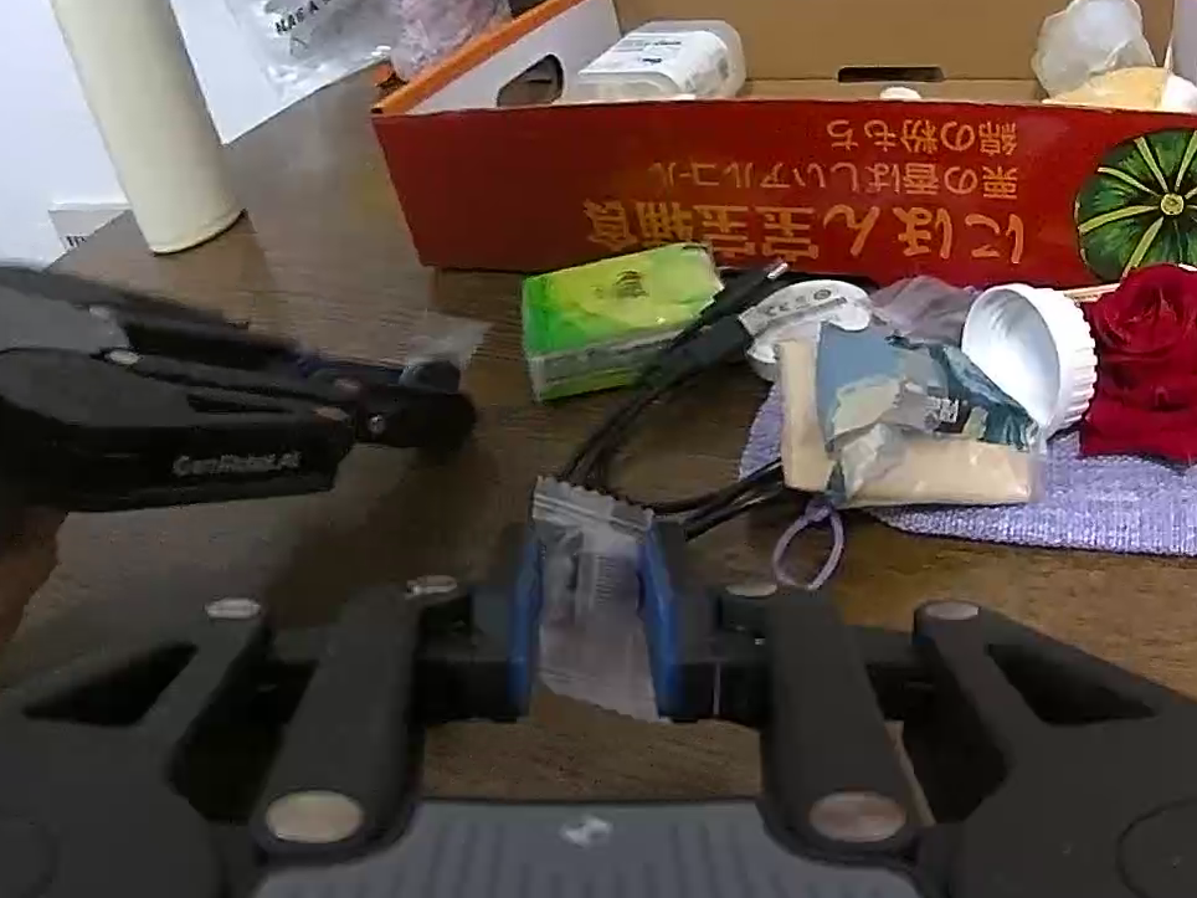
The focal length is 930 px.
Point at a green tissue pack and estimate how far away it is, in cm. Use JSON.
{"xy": [611, 309], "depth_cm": 28.6}
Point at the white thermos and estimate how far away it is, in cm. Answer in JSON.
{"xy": [127, 55], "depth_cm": 42.0}
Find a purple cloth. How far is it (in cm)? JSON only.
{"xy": [1120, 502], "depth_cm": 19.4}
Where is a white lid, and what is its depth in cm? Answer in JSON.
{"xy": [1033, 353], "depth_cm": 21.5}
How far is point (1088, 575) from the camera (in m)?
0.18
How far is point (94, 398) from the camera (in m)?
0.17
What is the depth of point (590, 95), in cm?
43.7
